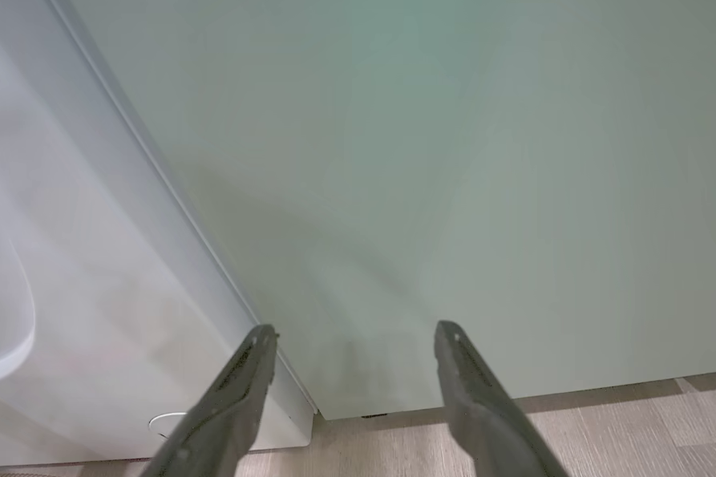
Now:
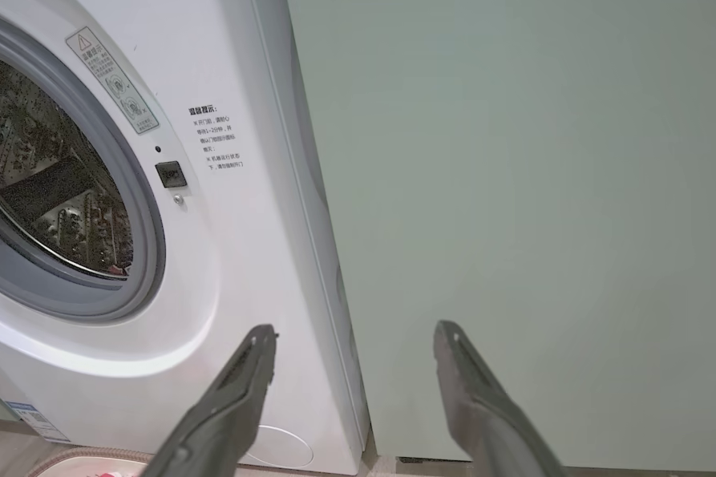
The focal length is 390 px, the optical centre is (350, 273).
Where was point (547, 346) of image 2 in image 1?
[517, 247]
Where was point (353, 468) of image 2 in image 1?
[303, 438]
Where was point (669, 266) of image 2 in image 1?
[698, 78]
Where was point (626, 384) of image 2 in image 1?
[630, 282]
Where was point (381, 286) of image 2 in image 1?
[246, 194]
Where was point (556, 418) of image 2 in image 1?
[540, 342]
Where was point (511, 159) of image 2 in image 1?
out of view
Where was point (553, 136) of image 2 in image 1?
out of view
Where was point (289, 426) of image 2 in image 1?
hidden
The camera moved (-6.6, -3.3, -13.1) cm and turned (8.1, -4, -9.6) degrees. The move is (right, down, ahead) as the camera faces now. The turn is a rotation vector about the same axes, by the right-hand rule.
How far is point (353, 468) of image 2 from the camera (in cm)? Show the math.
Match in image 1: (303, 438)
Lens distortion: small
Corrected for the turn = (303, 438) rotated by (-8.1, 4, 9.6) degrees = (295, 497)
Shift in x = 295 - 353 = -58 px
Pixels from centre = 295 - 350 = -55 px
Depth = (focal length · move right - pixels from centre · move ahead) / shift = (390 · (-6.6) - (-55) · (-13.1)) / (-58) = (-2574 - 720.5) / (-58) = -3294.5 / (-58) = 56.8 cm
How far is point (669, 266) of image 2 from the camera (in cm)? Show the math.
Match in image 1: (698, 78)
Lens distortion: too large to triangulate
Estimated depth ≈ 30.6 cm
